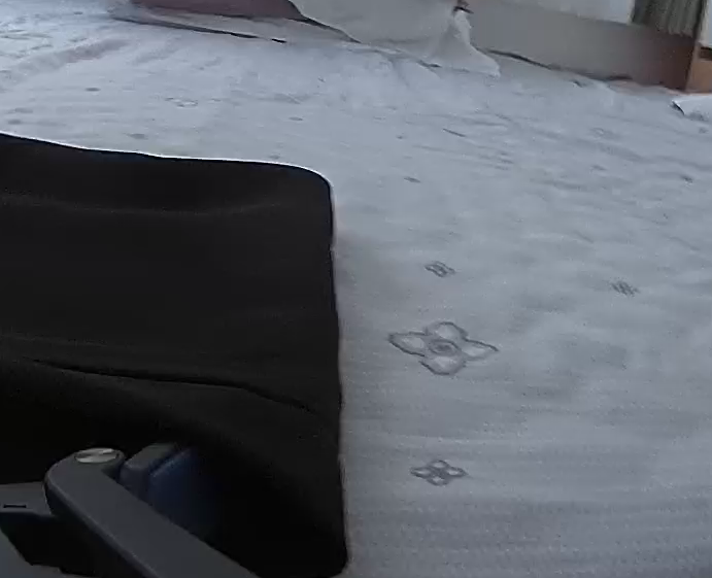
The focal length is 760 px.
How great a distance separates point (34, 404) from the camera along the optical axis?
0.123m

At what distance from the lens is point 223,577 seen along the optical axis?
2.78 inches

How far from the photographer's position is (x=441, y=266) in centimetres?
31.6

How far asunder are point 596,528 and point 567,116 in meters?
0.811

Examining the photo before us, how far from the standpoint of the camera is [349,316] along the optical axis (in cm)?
25.1

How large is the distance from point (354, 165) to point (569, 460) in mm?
319

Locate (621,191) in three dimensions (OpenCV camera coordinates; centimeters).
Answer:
(18.8, -6.9, 52.2)

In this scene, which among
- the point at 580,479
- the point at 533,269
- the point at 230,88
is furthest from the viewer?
the point at 230,88

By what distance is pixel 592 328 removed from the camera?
0.881 ft

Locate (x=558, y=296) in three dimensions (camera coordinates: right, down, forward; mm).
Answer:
(80, 3, 298)

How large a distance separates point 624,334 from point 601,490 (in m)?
0.111

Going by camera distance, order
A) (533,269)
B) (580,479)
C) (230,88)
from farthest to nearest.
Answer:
(230,88)
(533,269)
(580,479)

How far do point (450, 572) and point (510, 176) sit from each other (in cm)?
40.2

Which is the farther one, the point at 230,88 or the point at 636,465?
the point at 230,88

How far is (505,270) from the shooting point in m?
0.322

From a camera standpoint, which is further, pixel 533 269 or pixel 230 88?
pixel 230 88

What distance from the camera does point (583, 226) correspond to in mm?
408

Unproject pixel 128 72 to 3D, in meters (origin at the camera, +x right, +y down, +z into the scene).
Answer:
(-0.219, -0.194, 0.680)

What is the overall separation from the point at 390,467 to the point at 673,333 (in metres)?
0.150

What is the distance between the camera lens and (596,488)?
16.8 centimetres

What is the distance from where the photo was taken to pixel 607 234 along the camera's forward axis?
401mm
